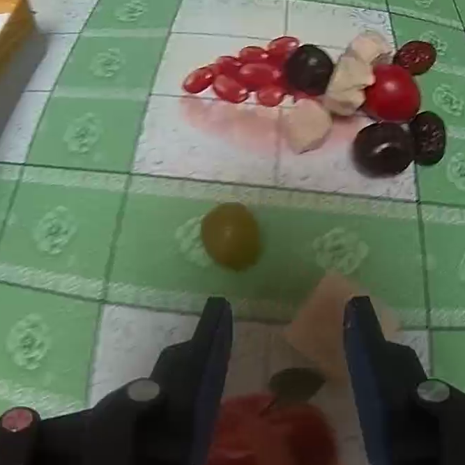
**If the red tomato near 392,92 were shoved sideways into the green grape near 231,236, which side of the red tomato near 392,92 would take the hit, right or left, as the camera sees it?**
Left

**With the gripper at the image centre, which of its sides is less likely to bump the red tomato near 392,92, right or left?**
Left

**Using the usual image convention with the origin at the top-left corner, which has a greater row index: the red tomato near 392,92 or the green grape near 231,236?**
The green grape

